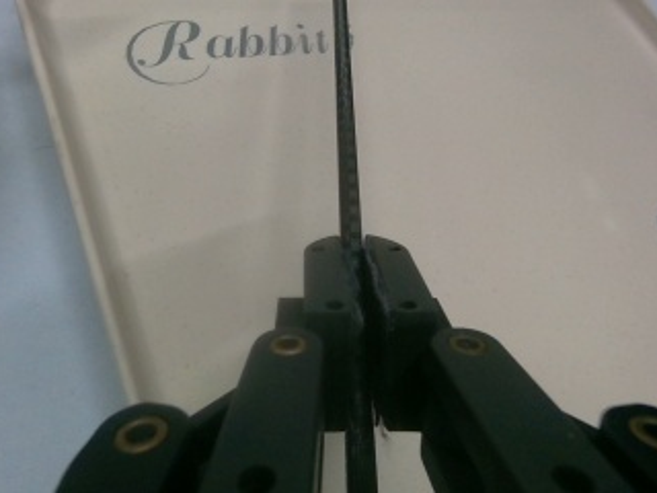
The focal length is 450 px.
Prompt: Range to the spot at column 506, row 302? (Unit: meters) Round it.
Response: Approximately 0.17 meters.

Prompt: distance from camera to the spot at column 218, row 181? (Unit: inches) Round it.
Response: I'd estimate 6 inches.

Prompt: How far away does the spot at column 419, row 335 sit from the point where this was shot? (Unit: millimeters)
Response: 76 millimeters.

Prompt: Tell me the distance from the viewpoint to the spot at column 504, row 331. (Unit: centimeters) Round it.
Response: It's roughly 16 centimeters from the lens.

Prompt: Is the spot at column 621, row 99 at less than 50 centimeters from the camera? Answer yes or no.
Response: Yes

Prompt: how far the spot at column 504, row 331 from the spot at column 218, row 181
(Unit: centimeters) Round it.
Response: Around 11 centimeters, point to point.

